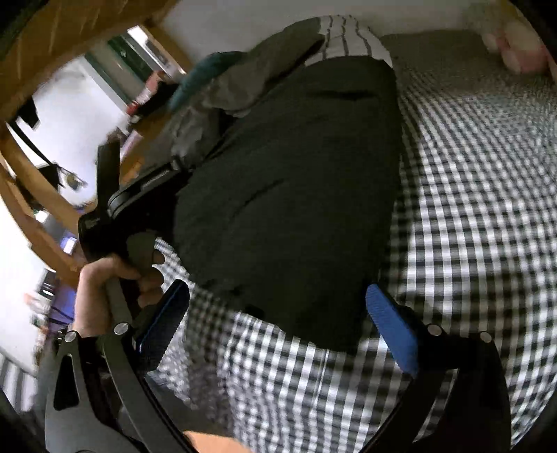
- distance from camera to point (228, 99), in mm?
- 535 mm.
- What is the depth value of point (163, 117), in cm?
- 91.9 cm.
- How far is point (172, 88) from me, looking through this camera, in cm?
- 103.2 cm.
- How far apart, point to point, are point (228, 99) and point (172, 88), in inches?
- 35.0 in.
